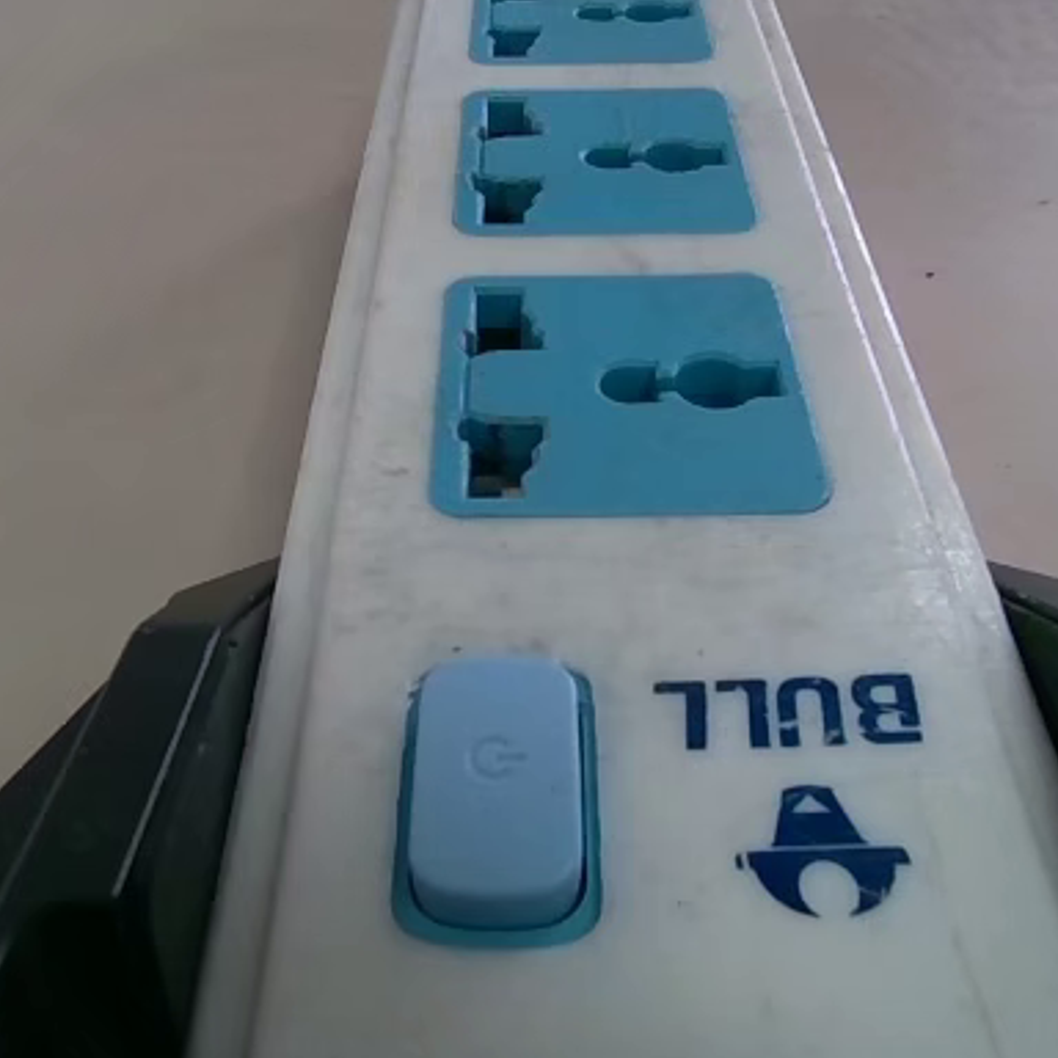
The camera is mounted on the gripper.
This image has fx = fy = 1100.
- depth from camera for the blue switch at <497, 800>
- 7.0 cm
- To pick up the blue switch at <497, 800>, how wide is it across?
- 1.3 cm
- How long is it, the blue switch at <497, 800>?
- 1.9 cm
